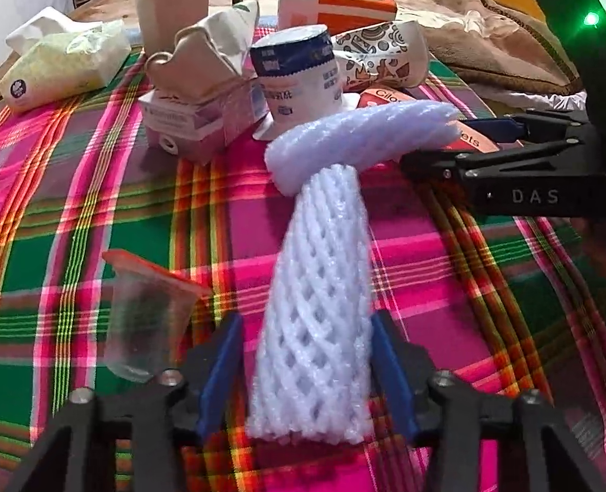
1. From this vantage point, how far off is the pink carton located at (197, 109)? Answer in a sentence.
It's about 145 millimetres away.
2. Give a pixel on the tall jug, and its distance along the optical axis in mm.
There isn't a tall jug in this view.
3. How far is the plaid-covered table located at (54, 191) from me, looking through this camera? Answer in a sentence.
It's 155 millimetres away.
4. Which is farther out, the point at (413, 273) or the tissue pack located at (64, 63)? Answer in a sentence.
The tissue pack located at (64, 63) is the more distant one.
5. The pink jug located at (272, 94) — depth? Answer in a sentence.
I can't answer that: there isn't a pink jug in the photo.
